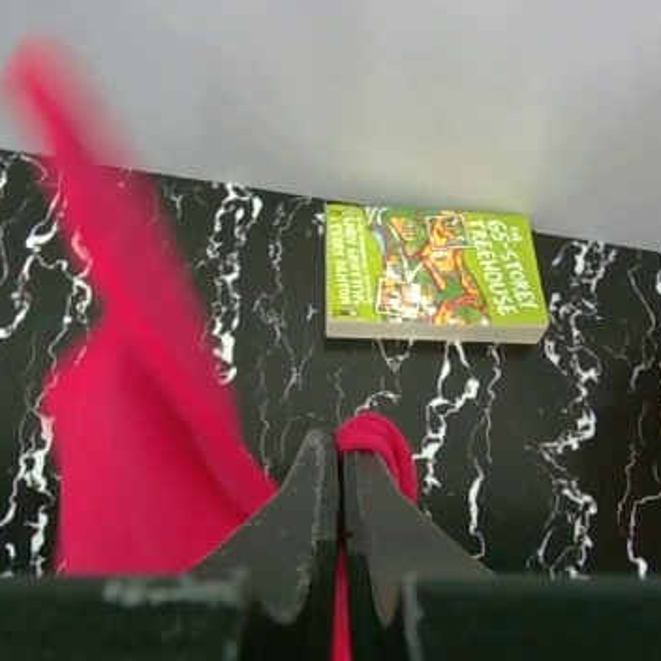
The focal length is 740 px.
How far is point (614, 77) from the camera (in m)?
0.564
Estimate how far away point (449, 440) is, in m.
0.631
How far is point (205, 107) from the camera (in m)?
0.639
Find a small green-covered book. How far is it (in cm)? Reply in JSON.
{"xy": [410, 271], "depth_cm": 67.4}
